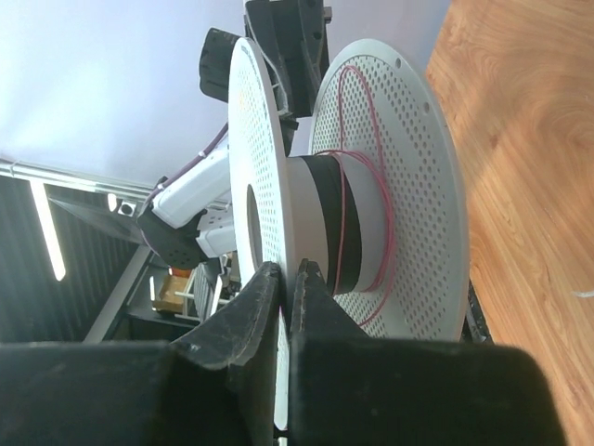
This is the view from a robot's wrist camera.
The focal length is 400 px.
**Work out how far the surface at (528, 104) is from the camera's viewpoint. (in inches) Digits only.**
14.4

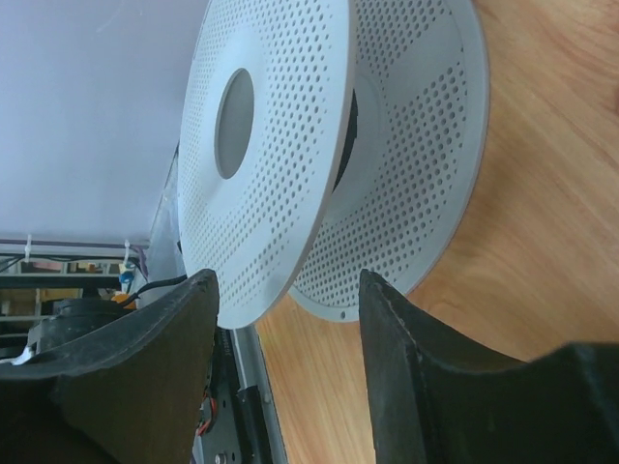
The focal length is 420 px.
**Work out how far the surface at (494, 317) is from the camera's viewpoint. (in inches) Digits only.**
5.9

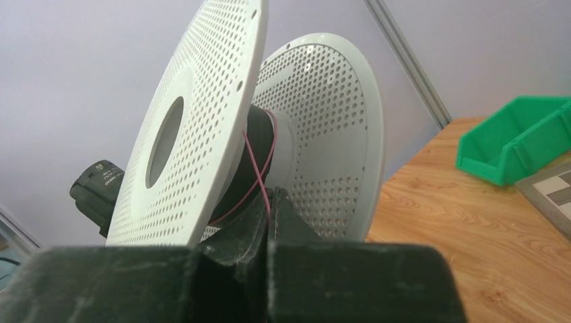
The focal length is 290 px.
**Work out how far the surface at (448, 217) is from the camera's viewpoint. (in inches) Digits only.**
21.4

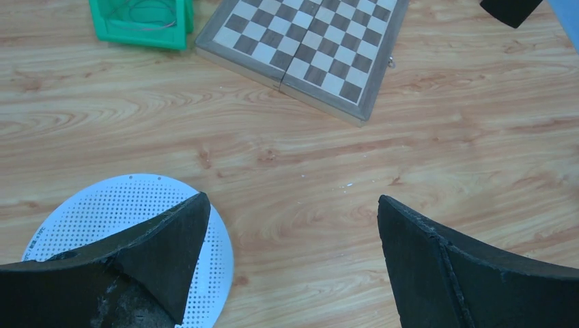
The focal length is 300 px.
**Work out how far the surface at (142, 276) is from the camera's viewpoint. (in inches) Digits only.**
3.3

